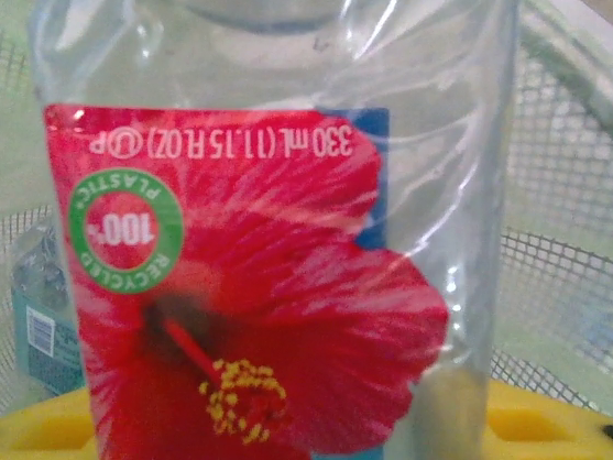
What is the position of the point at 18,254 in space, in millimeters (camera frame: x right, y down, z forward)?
(-129, 11, 186)

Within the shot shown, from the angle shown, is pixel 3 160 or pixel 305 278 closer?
pixel 305 278

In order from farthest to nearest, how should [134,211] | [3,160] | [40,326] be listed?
[40,326]
[3,160]
[134,211]

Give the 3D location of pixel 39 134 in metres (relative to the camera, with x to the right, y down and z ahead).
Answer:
(-0.094, -0.033, 0.147)

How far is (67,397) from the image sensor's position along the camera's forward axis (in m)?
0.074

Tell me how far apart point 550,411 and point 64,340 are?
0.196 metres

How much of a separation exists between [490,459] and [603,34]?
551mm

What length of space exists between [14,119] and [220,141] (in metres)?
0.123

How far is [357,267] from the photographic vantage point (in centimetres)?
5.5

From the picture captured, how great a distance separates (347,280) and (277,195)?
0.045ft

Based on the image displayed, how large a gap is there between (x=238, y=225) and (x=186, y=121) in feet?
0.045

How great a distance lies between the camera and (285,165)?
0.053 metres

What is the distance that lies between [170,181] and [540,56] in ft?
0.274

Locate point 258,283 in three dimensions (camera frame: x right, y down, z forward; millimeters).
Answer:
(-6, 6, 53)

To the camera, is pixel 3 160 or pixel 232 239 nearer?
pixel 232 239

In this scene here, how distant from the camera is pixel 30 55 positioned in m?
0.122

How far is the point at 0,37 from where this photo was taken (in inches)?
4.54

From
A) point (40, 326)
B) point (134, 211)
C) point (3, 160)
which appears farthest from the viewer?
point (40, 326)

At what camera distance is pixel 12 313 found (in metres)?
0.196

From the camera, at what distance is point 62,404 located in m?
0.071

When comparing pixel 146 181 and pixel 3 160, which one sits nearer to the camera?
pixel 146 181

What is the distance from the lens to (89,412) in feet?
0.230

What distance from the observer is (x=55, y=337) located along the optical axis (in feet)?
0.639
